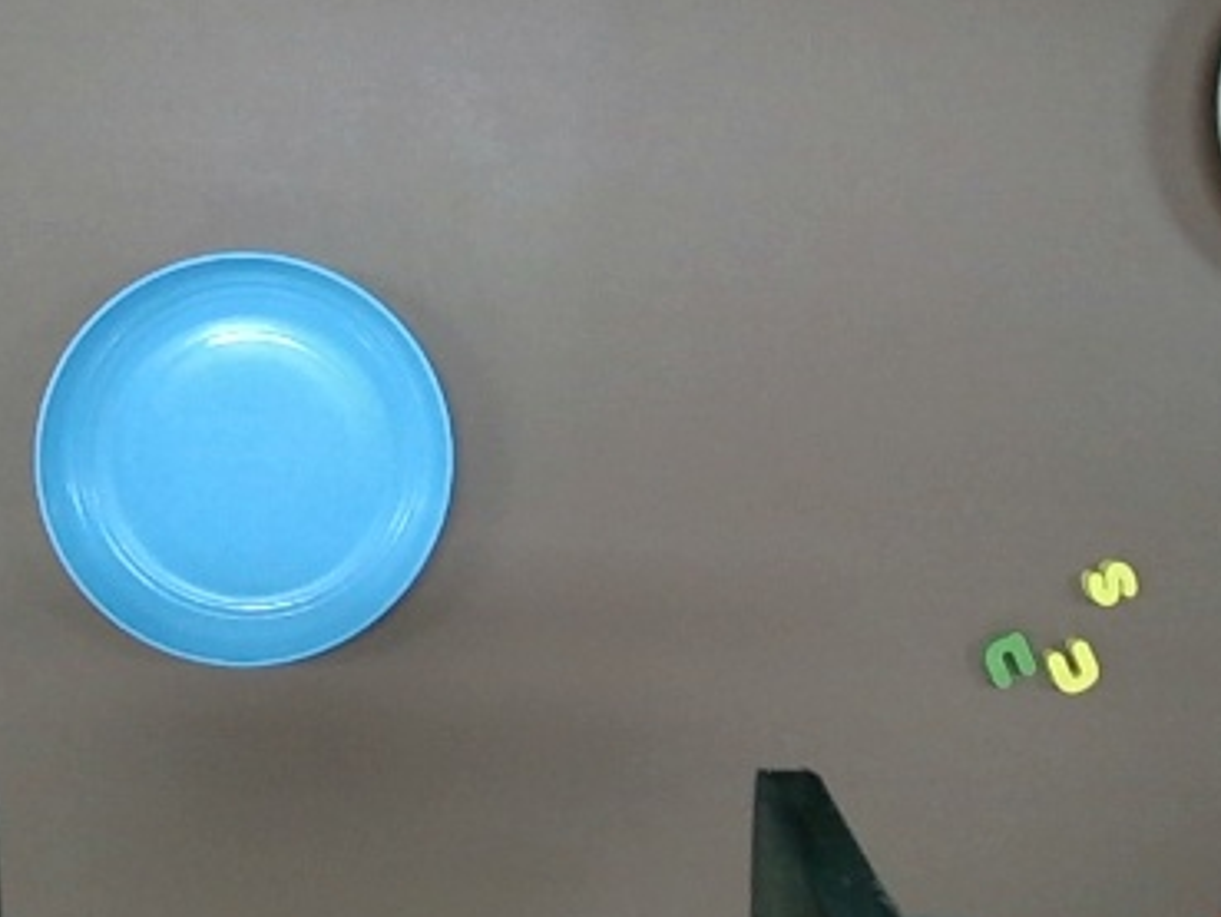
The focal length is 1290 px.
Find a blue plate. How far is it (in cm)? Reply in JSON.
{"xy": [243, 461], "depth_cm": 62.8}
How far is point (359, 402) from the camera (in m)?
0.630
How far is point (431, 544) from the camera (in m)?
0.612
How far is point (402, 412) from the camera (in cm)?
62.7
